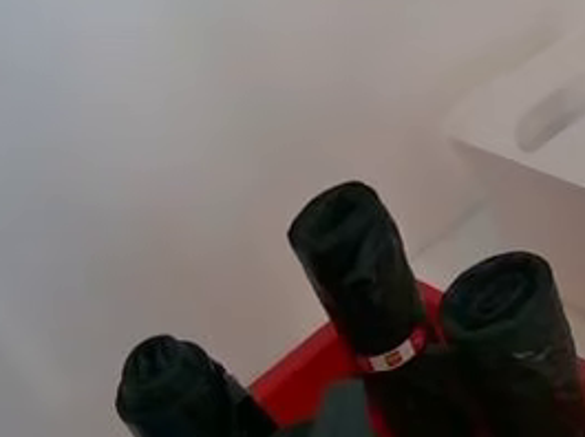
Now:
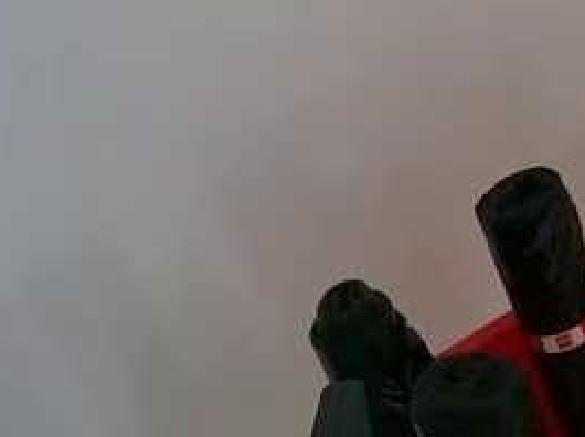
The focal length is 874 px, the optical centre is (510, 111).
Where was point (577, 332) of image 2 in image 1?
[406, 347]
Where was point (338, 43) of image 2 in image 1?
[108, 52]
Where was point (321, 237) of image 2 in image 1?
[108, 266]
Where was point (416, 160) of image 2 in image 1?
[208, 169]
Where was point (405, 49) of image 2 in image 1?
[186, 52]
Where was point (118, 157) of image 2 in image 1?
out of view
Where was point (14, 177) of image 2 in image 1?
out of view
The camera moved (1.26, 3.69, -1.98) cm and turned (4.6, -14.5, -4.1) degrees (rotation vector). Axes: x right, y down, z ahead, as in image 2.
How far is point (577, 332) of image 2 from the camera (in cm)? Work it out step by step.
Match in image 1: (406, 347)
Lens distortion: small
Corrected for the turn = (406, 347) rotated by (-4.6, 14.5, 4.1) degrees = (609, 424)
Disparity in y = 424 - 332 = 92 px
Pixels from centre = 424 - 111 = 313 px
Depth = (focal length · move down - pixels from centre · move ahead) / disparity = (874 · 3.69 - 313 · (-1.98)) / 92 = (3225.06 - (-619.74)) / 92 = 3844.8 / 92 = 41.8 cm
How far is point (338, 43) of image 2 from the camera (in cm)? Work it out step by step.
Match in image 1: (108, 52)
Lens distortion: small
Corrected for the turn = (108, 52) rotated by (-4.6, 14.5, 4.1) degrees = (356, 106)
Disparity in y = 106 - 43 = 63 px
Pixels from centre = 106 - 111 = -5 px
Depth = (focal length · move down - pixels from centre · move ahead) / disparity = (874 · 3.69 - (-5) · (-1.98)) / 63 = (3225.06 - 9.9) / 63 = 3215.16 / 63 = 51.0 cm
